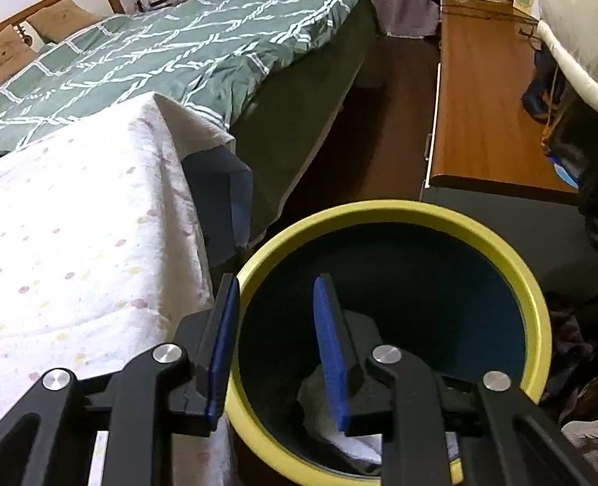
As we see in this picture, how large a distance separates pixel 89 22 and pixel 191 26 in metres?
1.23

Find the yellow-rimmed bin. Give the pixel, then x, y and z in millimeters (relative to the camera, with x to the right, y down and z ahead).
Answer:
(531, 300), at (163, 46, 217)

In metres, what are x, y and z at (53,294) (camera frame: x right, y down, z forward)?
(-0.181, 0.044, 0.225)

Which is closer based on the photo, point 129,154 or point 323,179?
point 129,154

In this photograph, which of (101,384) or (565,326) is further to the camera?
(565,326)

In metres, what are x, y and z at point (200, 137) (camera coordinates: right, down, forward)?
(-0.128, -0.135, 0.445)

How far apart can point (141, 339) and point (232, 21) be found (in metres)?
1.54

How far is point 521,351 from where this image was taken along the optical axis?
0.703 ft

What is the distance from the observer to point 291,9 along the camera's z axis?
1287mm

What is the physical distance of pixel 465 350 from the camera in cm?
30.3

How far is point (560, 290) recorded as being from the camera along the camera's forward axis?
539 millimetres

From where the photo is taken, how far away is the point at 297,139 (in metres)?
1.08

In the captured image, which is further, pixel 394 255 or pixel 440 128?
pixel 440 128

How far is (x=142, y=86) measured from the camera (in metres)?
0.96

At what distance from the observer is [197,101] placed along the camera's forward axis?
0.76m

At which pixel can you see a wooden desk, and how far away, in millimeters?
(480,105), 607 millimeters

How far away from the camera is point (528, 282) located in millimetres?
226

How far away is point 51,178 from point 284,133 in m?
0.76

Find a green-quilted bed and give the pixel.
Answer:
(172, 57)

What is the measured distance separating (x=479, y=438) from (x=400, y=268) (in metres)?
0.27
